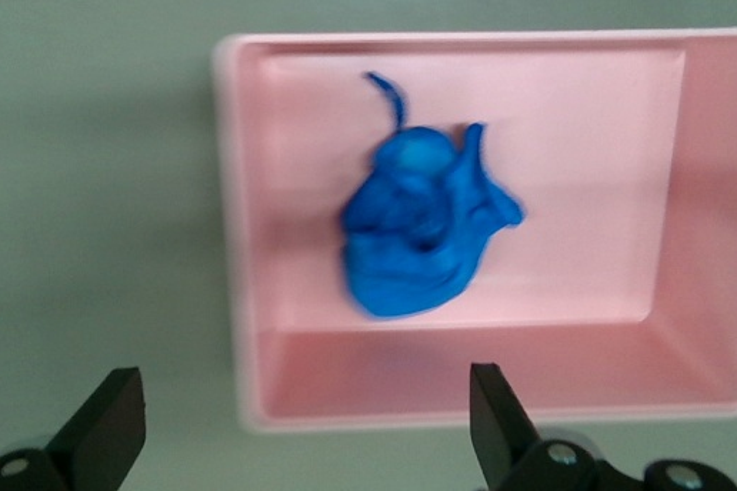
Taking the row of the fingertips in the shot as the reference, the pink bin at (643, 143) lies above it.
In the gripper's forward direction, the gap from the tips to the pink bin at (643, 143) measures 24.2cm.
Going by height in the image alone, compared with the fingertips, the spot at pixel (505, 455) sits lower.
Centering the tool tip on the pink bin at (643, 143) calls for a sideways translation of 23.2cm to the right.
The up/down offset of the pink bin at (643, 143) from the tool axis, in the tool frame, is 5.4cm up.
